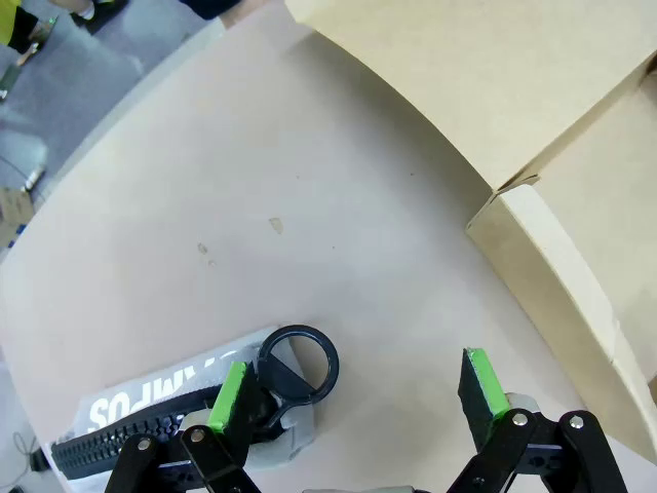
Say the depth of the spot at (331, 66). About 27.3 centimeters.
Say the depth of the spot at (101, 466). About 16.3 centimeters.
Say the depth of the grey pouch seen at (134, 394). About 22.4 centimeters.
Say the depth of the spot at (602, 141). About 22.4 centimeters.
Say the depth of the spot at (365, 462). About 22.8 centimeters.
Say the depth of the spot at (125, 23). About 148.2 centimeters.
